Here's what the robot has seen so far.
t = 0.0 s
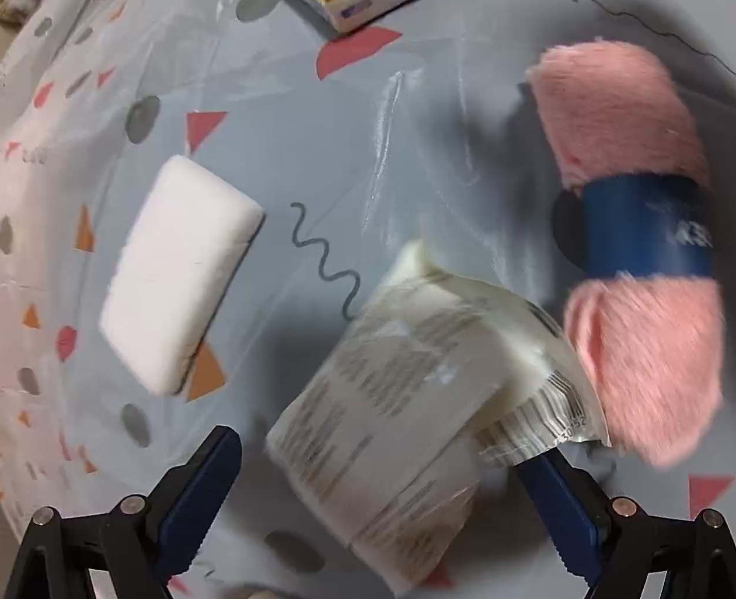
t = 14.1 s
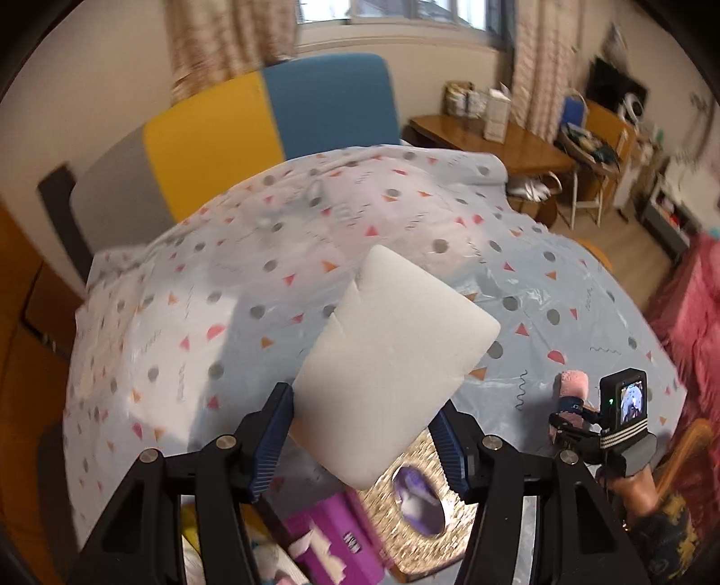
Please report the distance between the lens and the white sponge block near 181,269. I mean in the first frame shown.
12.6 centimetres

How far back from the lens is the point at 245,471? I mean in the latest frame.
6.4 centimetres

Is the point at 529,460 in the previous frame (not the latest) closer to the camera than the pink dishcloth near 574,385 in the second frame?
Yes

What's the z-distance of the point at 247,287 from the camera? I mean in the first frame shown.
14.4 centimetres

